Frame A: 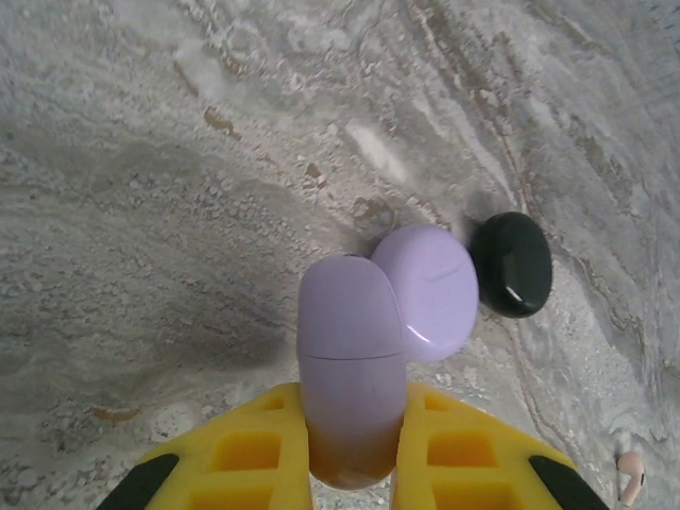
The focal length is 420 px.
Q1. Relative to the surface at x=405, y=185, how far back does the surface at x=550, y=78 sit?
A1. 10.3 cm

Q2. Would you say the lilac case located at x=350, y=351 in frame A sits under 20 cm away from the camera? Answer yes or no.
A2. Yes

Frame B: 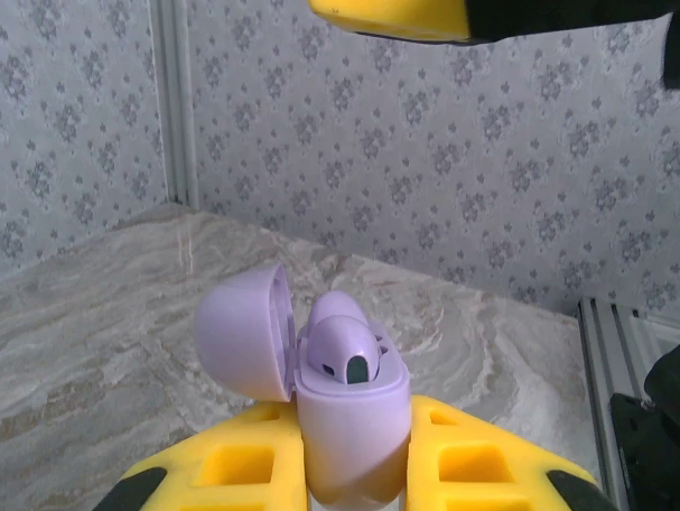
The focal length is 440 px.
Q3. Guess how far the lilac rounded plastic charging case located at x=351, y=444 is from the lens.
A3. 6.9 cm

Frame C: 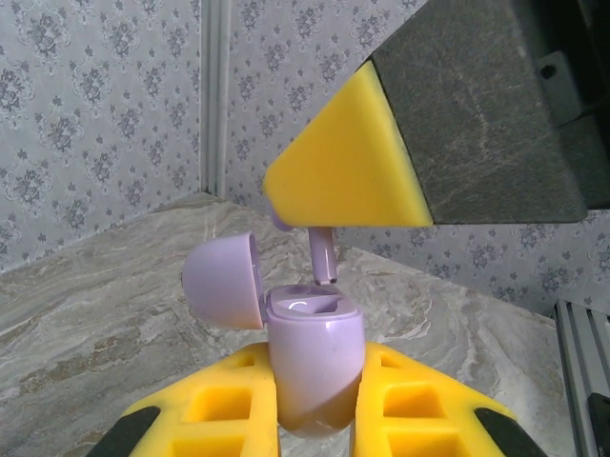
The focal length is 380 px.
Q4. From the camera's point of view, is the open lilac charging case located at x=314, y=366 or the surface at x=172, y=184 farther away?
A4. The surface at x=172, y=184

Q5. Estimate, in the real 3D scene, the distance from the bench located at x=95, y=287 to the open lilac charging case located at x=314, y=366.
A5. 52.3 cm

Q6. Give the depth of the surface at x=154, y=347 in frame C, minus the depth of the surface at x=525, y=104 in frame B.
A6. -16.3 cm

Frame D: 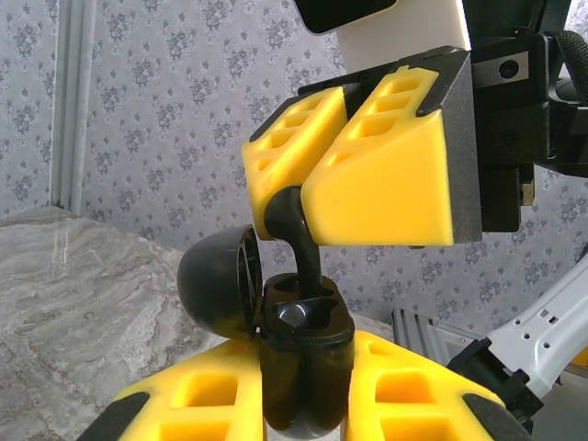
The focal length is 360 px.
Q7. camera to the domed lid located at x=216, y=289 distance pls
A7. 7.0 cm

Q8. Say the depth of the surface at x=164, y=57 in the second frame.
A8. 73.1 cm

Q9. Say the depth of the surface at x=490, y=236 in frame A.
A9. 18.2 cm

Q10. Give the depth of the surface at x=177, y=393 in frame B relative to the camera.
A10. 43.1 cm

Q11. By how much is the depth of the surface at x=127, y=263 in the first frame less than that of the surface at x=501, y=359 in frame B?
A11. 42.2 cm

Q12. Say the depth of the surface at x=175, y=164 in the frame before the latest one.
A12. 77.0 cm

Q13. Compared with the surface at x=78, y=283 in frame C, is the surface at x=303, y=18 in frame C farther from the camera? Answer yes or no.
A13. Yes

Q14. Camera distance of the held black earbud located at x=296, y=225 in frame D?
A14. 8.4 cm

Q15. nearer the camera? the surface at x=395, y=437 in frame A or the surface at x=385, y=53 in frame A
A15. The surface at x=395, y=437 in frame A

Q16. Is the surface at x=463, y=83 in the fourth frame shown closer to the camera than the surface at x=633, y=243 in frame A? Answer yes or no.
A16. Yes

